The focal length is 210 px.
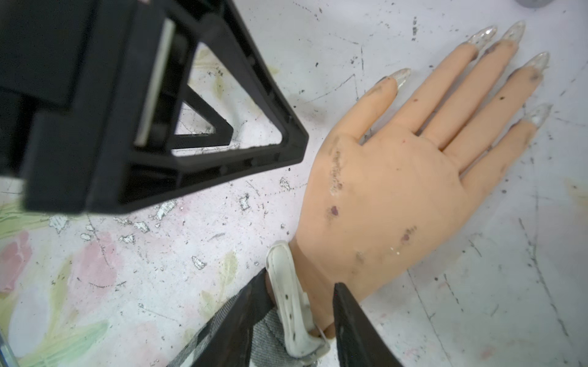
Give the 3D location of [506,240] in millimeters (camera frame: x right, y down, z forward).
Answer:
(132, 35, 125)

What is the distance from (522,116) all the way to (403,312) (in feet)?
0.47

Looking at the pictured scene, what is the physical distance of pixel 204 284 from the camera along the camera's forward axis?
0.17 metres

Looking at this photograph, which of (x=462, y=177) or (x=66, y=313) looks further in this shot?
(x=66, y=313)

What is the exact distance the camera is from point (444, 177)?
0.370 feet

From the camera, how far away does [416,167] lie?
4.54 inches

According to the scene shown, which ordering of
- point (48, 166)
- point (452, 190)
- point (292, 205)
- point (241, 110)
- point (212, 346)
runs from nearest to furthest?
point (48, 166), point (212, 346), point (452, 190), point (292, 205), point (241, 110)

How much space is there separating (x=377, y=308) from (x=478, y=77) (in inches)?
5.82

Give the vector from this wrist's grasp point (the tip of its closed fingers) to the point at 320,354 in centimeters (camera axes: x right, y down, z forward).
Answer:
(1.4, 3.0, 0.6)

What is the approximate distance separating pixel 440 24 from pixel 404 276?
0.571 ft

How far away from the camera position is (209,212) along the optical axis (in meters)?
0.18

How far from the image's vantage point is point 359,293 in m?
0.11

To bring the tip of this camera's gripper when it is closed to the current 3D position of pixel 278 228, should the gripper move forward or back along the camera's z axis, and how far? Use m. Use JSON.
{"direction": "forward", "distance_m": 0.068}

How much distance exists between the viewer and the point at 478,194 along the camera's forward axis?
4.44 inches

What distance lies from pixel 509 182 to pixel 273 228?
15.9 cm

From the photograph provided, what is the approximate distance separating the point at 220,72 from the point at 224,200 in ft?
0.39

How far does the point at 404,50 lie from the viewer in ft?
0.52

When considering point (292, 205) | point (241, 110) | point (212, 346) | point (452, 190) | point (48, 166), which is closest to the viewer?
point (48, 166)

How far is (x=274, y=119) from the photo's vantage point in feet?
0.29

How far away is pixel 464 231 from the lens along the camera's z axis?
0.13 m

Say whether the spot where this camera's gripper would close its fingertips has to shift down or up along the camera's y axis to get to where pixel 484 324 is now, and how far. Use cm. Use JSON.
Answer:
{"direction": "down", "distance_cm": 3.0}

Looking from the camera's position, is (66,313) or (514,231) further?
(66,313)

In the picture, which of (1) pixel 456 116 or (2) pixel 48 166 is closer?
(2) pixel 48 166

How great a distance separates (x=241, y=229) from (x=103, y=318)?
0.523ft

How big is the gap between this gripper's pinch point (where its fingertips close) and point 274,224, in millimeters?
72

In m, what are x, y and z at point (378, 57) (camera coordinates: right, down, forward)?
(0.070, -0.091, 0.163)

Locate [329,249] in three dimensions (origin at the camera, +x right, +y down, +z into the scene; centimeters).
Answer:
(2.1, 3.5, 11.2)
